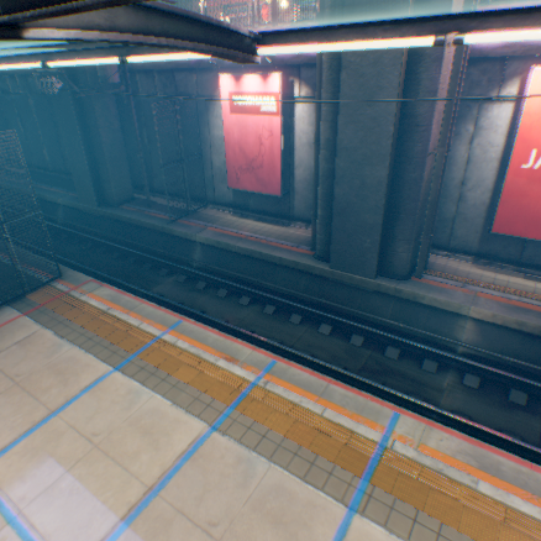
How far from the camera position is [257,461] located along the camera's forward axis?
7.12 metres

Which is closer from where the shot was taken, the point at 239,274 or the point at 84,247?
the point at 239,274

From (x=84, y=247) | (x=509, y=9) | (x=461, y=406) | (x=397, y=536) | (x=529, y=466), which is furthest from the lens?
(x=84, y=247)

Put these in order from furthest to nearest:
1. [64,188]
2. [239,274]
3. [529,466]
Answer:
[64,188], [239,274], [529,466]

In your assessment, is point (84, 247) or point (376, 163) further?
point (84, 247)

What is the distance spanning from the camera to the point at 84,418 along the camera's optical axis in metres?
7.91

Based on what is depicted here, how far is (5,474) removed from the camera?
6.80m

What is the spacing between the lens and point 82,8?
203 centimetres

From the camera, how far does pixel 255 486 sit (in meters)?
6.72

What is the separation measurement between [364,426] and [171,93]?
15454 millimetres

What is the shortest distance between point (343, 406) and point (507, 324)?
563cm

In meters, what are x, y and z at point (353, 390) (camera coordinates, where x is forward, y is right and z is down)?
(8.63, 1.74, 2.57)

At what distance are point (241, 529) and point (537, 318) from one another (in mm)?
9122

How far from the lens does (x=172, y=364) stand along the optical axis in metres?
9.31

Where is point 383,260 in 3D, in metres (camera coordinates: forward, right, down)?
(12.55, 3.44, -0.33)

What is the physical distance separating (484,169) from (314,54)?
640cm

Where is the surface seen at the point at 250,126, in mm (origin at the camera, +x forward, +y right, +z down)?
(14912, -823, -5442)

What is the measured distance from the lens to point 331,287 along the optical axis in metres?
13.5

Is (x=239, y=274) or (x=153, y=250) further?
(x=153, y=250)

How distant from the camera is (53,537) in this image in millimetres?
5923

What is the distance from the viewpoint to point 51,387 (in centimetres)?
865

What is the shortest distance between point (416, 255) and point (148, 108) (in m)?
13.5

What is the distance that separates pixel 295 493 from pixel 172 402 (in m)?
3.17
